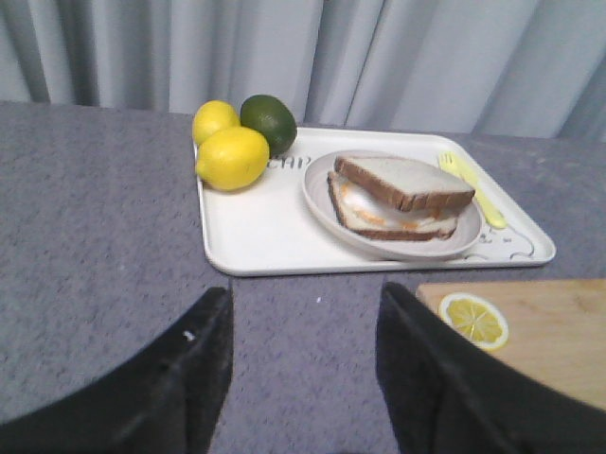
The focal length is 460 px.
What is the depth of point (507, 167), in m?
0.658
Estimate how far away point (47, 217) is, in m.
0.419
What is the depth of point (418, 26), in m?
0.647
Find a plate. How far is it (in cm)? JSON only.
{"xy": [468, 232], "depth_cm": 48.8}
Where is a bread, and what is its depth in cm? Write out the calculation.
Pixel: (409, 184)
Edge pixels: (341, 174), (473, 196)
Span in the image = √((473 - 341)² + (196 - 174)²) = 134 px
Real span ≈ 14.0 cm
Depth = focal length · real span / span in the image = 460 · 14.0 / 134 = 48.1 cm
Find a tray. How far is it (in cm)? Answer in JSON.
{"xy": [261, 231], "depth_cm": 45.5}
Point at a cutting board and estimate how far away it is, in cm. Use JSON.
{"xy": [556, 317], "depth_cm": 42.0}
